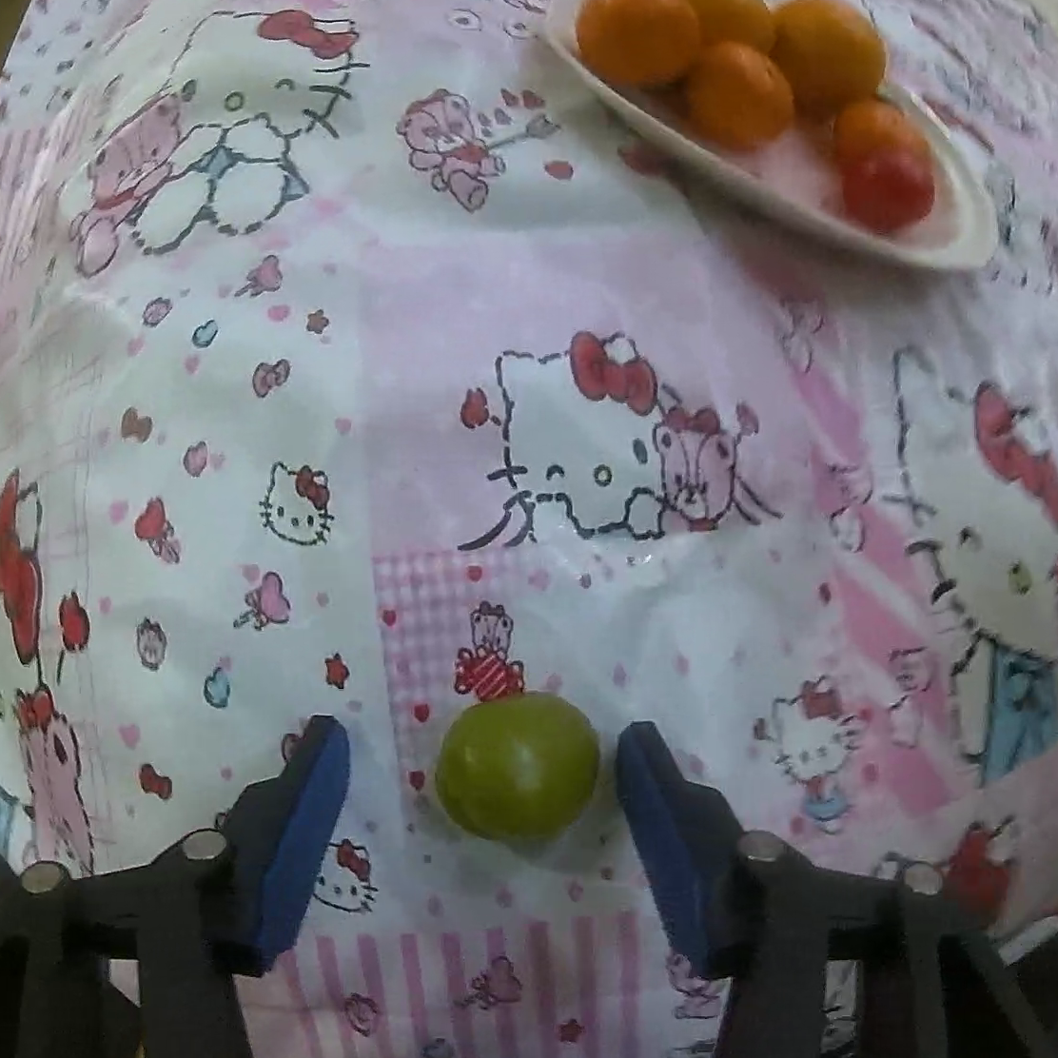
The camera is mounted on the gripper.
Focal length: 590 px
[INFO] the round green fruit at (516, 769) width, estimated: 3.1 centimetres
